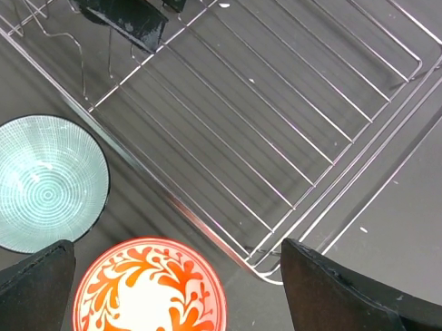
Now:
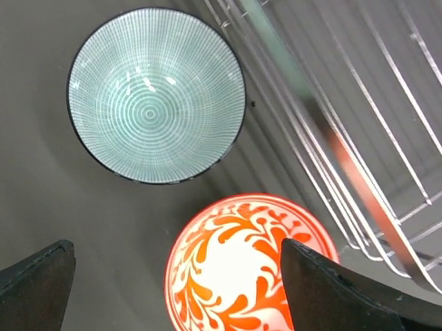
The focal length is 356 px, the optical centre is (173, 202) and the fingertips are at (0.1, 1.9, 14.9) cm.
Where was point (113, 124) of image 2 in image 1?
[17, 211]
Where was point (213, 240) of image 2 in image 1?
[122, 286]
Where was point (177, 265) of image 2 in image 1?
[86, 315]
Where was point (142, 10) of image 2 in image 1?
[12, 121]
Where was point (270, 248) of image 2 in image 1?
[172, 280]
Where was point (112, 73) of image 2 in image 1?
[7, 171]
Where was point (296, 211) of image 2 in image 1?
[173, 245]
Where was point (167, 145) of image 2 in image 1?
[66, 216]
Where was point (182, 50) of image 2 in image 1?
[58, 140]
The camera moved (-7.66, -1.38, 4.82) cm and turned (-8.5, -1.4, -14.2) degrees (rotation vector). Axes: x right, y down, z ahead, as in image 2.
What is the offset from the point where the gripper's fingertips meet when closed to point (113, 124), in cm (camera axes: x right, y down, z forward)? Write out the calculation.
In image 1: (17, 211)
Lens distortion: small
With the camera's turn undone = (17, 211) rotated by (8.5, 1.4, 14.2) degrees = (34, 121)
Parallax in x = 34 − 113 = -79 px
Pixels from centre = 34 − 173 = -139 px
Depth = (focal length × move right − pixels from centre × move ahead) ÷ parallax = (356 × (-7.66) − (-139) × 4.82) ÷ (-79) = (-2726.96 − (-669.98)) ÷ (-79) = -2056.98 ÷ (-79) = 26.0 cm
Right of the camera = (x − centre x) × depth ÷ focal length = (113 − 173) × 26.0 ÷ 356 = -4.4 cm
Down from the camera = (y − centre y) × depth ÷ focal length = (124 − 202) × 26.0 ÷ 356 = -5.7 cm
Offset = (right, down, depth) − fingertips = (-4.4, -5.7, 26.0) − (0.1, 1.9, 14.9) = (-4.5, -7.6, 11.1) cm
If I closed now, would that point be between the fingertips? no
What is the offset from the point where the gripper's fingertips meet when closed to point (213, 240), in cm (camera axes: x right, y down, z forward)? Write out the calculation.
In image 1: (122, 286)
Lens distortion: small
With the camera's turn undone = (122, 286) rotated by (8.5, 1.4, 14.2) degrees = (120, 219)
Parallax in x = 120 − 213 = -93 px
Pixels from centre = 120 − 173 = -53 px
Depth = (focal length × move right − pixels from centre × move ahead) ÷ parallax = (356 × (-7.66) − (-53) × 4.82) ÷ (-93) = (-2726.96 − (-255.46)) ÷ (-93) = -2471.5 ÷ (-93) = 26.6 cm
Right of the camera = (x − centre x) × depth ÷ focal length = (213 − 173) × 26.6 ÷ 356 = 3.0 cm
Down from the camera = (y − centre y) × depth ÷ focal length = (240 − 202) × 26.6 ÷ 356 = 2.8 cm
Offset = (right, down, depth) − fingertips = (3.0, 2.8, 26.6) − (0.1, 1.9, 14.9) = (2.9, 0.9, 11.7) cm
If I closed now, would that point be between the fingertips? no
